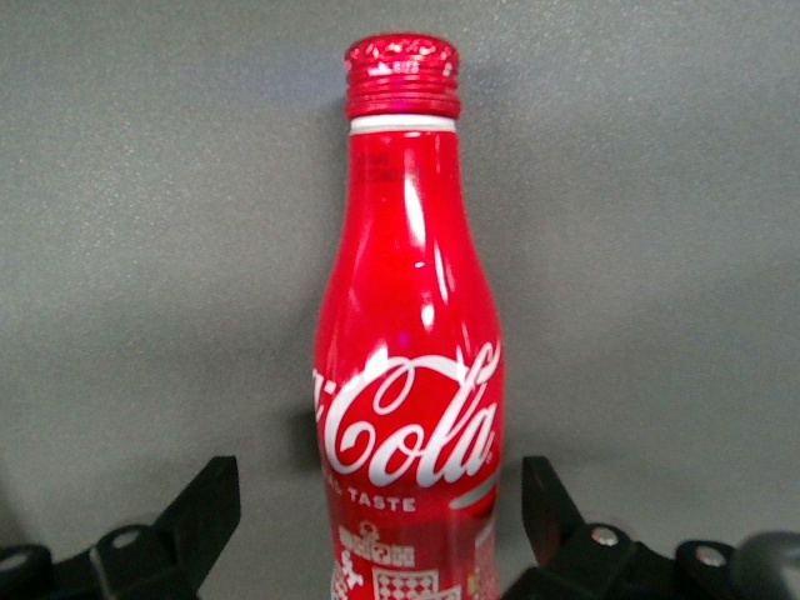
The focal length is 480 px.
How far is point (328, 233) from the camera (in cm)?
14.7
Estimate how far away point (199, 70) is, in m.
0.136
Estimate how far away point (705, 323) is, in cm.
15.7
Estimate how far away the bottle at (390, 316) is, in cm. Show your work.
Physical size ≈ 4.2 cm
Edge pixels: (319, 316), (496, 316)
Size in the image = 496 - 319 = 177 px
Distance = focal length * physical size / size in the image = 480 * 4.2 / 177 = 11.4 cm
